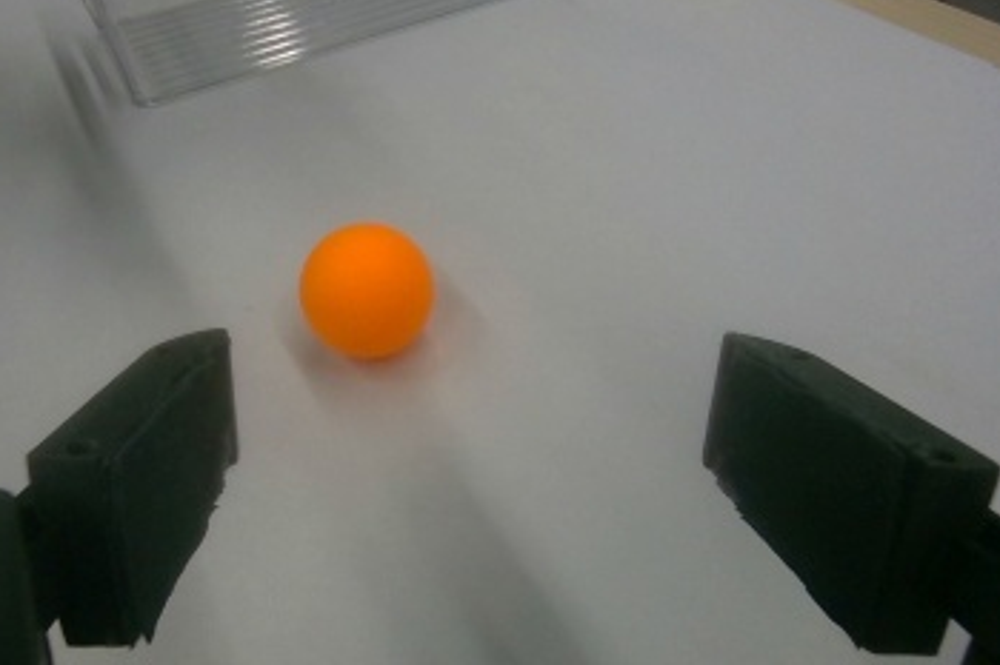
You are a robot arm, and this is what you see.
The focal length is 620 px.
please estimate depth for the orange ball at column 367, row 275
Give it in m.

0.174 meters

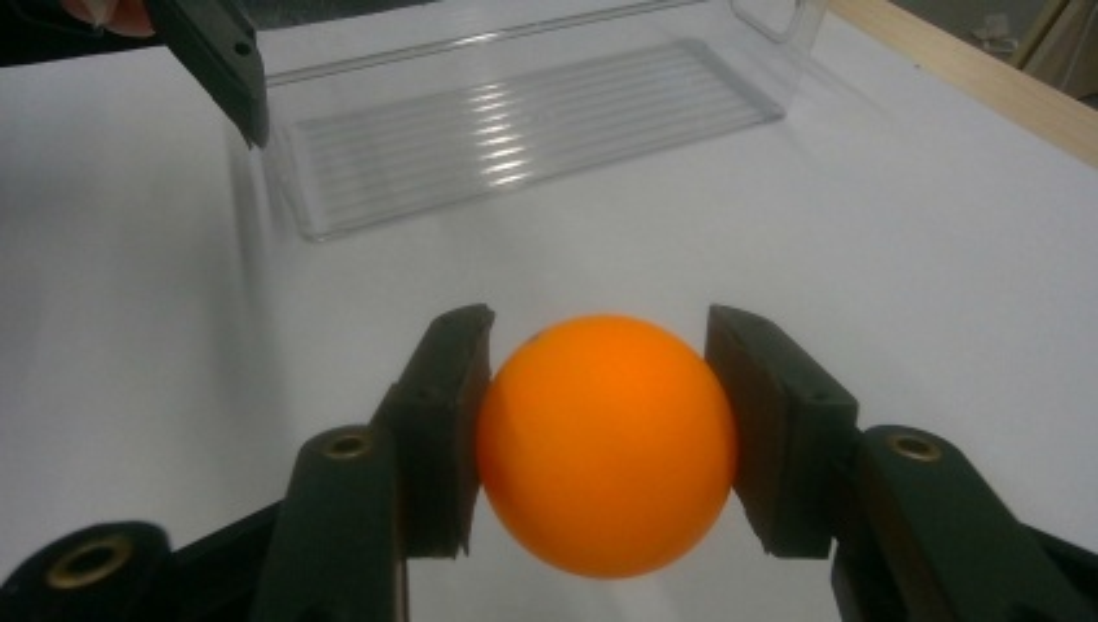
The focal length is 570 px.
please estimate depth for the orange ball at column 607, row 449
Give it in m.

0.062 meters

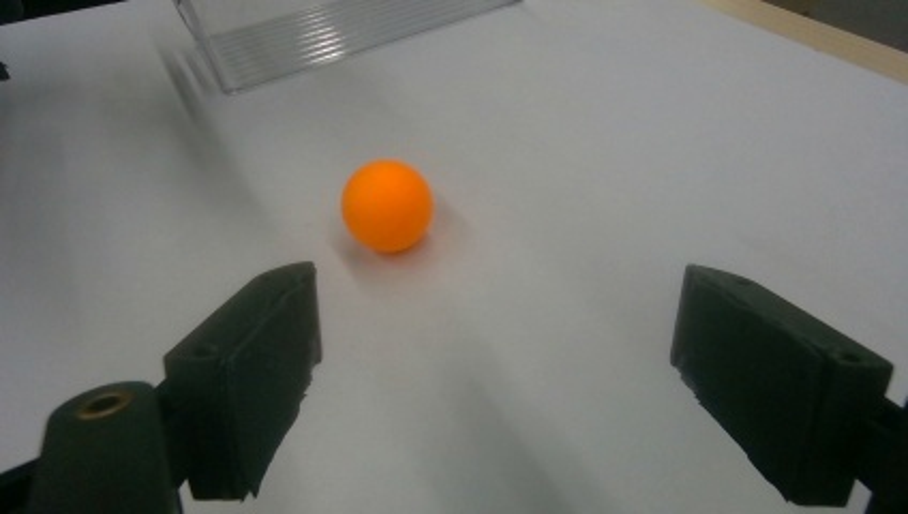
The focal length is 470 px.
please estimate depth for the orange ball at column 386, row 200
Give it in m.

0.193 meters

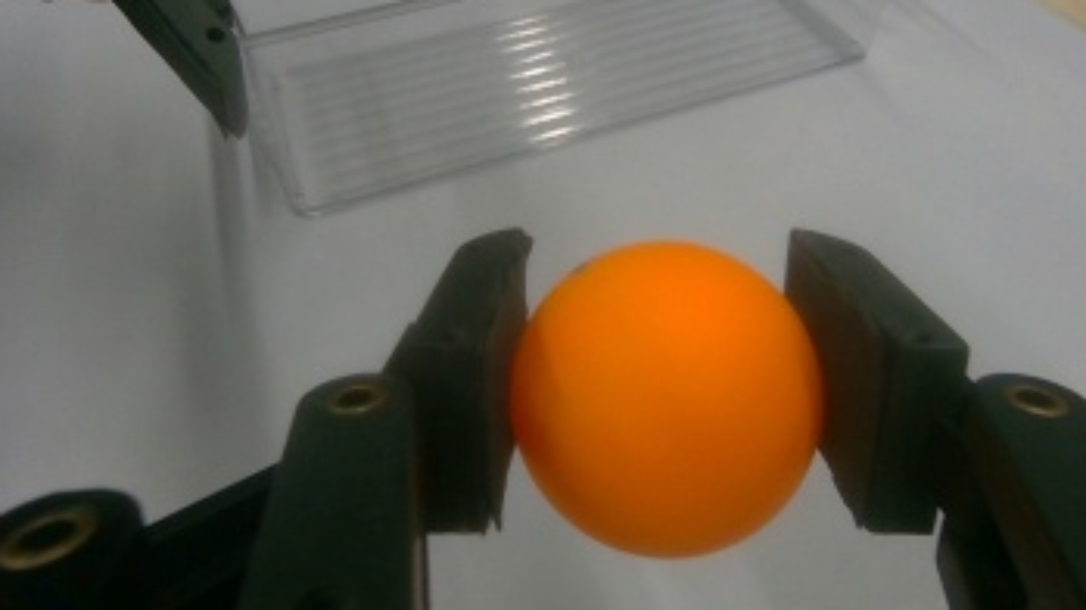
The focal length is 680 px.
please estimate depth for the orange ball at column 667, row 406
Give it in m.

0.062 meters

